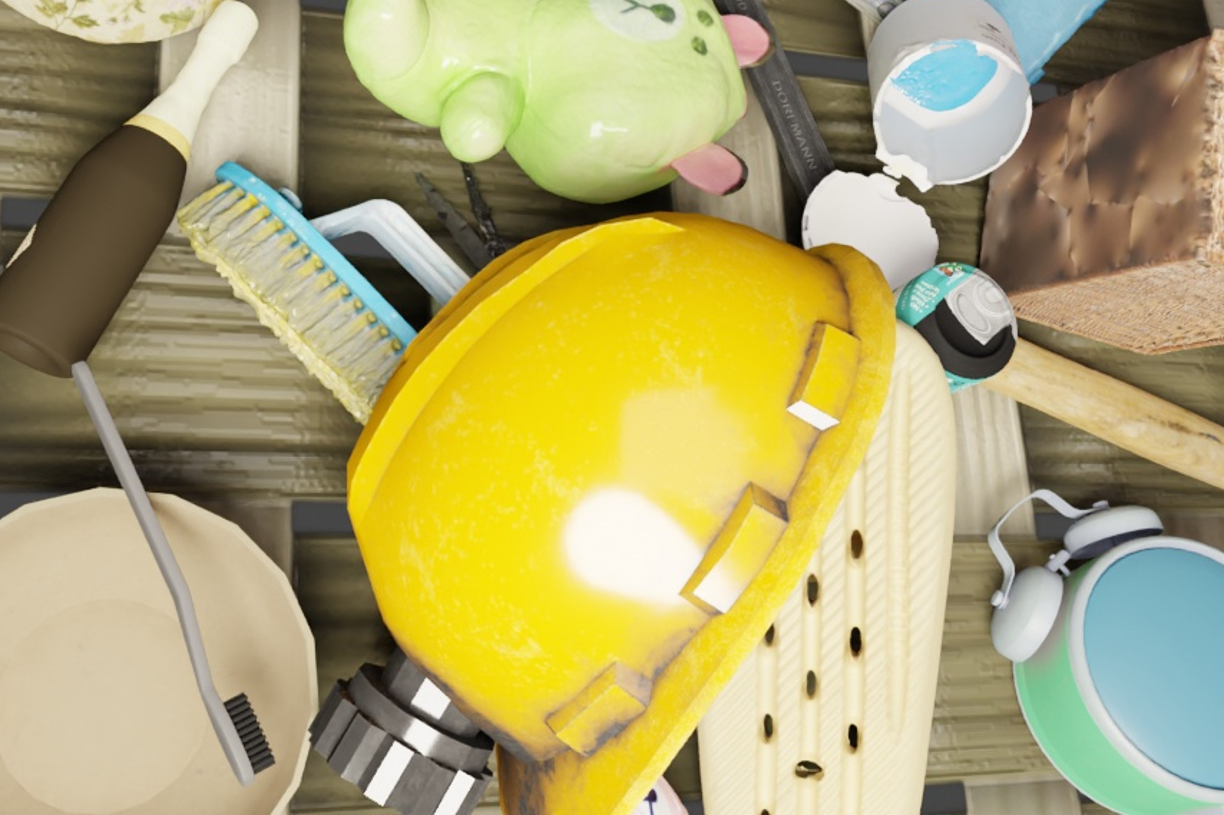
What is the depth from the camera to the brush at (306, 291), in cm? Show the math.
Edge pixels: (220, 165), (406, 351)
Real size across the view: about 11.4 cm
Size in pixels = sqrt((406 - 220)^2 + (351 - 165)^2) = 263 px
Focal length: about 1320 px
Distance from the camera = focal length * real size / size in pixels = 1320 * 11.4 / 263 = 57.2 cm
